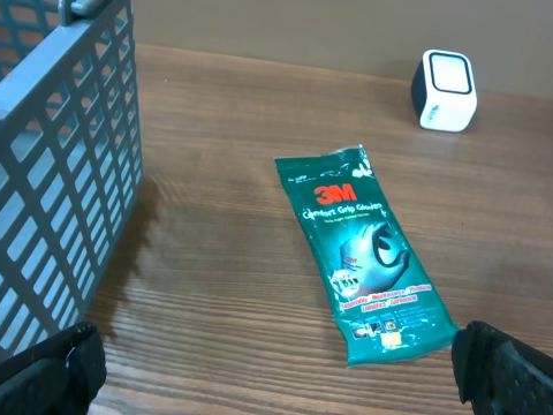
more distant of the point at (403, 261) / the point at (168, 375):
point at (403, 261)
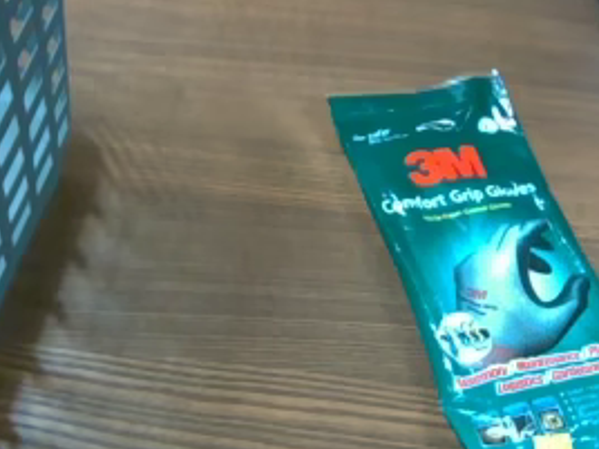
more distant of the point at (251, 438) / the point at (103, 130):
point at (103, 130)
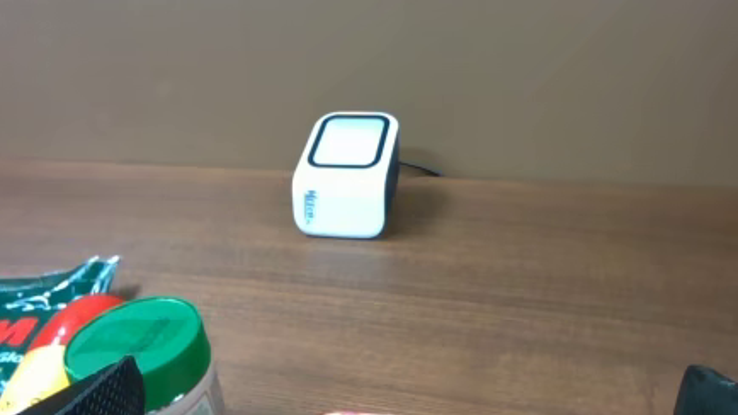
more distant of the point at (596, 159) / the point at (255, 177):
point at (255, 177)
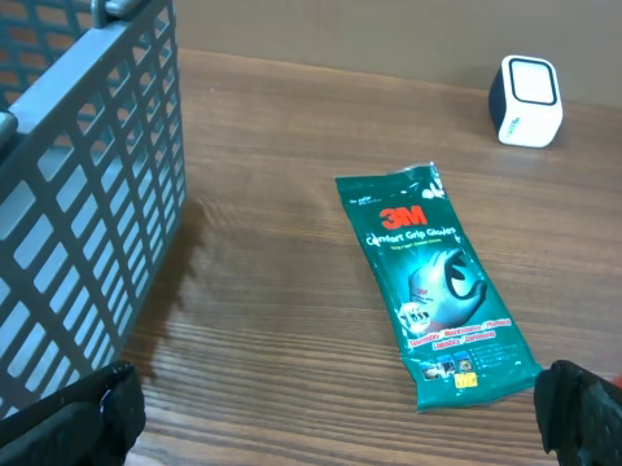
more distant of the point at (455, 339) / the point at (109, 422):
point at (455, 339)
